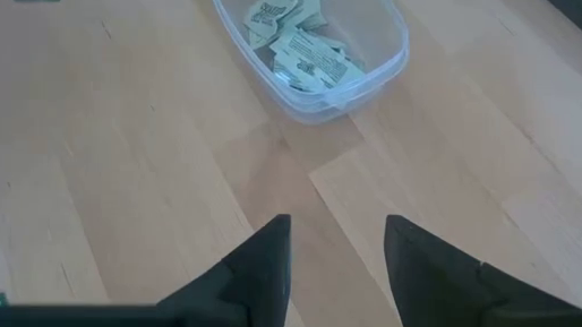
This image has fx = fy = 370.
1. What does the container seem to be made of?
Translucent plastic
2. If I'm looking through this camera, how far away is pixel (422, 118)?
Roughly 0.252 meters.
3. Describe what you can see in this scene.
An open plastic container holding several small pale packets with printed text sits on a light wood surface. The two dark fingers of a gripper reach in from the bottom of the view. Most of the surface between them is bare.
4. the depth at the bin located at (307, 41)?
The camera is 0.262 meters from the bin located at (307, 41).
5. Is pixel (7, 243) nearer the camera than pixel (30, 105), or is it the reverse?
Should be pixel (7, 243).
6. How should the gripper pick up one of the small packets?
Pinch it gently by an edge so it doesn't tear or crush.
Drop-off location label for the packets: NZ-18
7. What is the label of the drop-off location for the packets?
NZ-18
